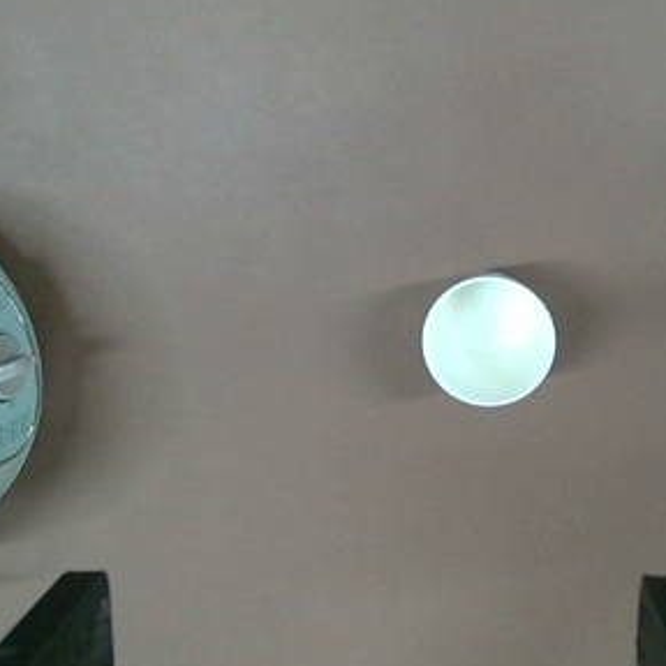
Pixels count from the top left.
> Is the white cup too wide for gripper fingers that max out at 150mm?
no
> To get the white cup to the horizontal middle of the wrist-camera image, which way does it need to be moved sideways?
left
